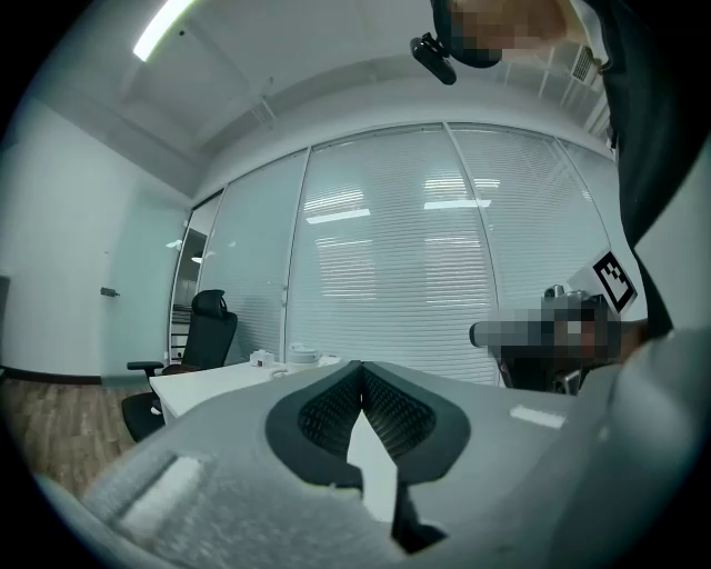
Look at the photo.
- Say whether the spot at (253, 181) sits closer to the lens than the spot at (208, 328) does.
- no
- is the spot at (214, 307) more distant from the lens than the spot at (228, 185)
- no
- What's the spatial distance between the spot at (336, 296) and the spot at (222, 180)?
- 77.4 inches
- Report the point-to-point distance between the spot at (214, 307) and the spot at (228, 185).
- 57.6 inches
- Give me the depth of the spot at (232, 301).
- 40.4 inches
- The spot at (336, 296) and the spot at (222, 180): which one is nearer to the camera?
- the spot at (336, 296)
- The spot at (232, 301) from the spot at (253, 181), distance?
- 42.8 inches
